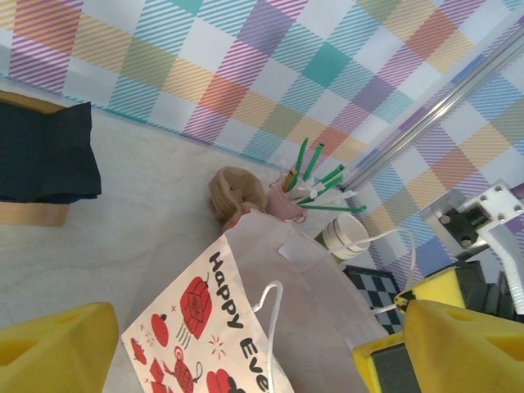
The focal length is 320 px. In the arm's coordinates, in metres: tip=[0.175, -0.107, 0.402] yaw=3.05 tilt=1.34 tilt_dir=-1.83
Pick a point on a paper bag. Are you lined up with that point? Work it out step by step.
Paper bag: pixel (199, 340)
Where the gripper would land if it went straight down: below the picture
Gap right in the picture: about 0.072 m
Gap up in the picture: about 0.084 m
Picture right, in the arm's axes = (cos(yaw), sin(yaw)) = (cos(3.05), sin(3.05)) = (-0.996, 0.091)
Picture up, in the arm's axes = (-sin(yaw), cos(yaw)) = (-0.091, -0.996)
Move = gap right * picture right + gap up * picture up = 0.072 * (-0.996, 0.091) + 0.084 * (-0.091, -0.996) = (-0.079, -0.077) m
Goal = tip + move = (0.175, -0.107) + (-0.079, -0.077) = (0.096, -0.184) m
Length of the move = sqrt((-0.079)^2 + (-0.077)^2) = 0.110 m
Lined up (within 0.02 m)? 0.110 >= 0.02, so no
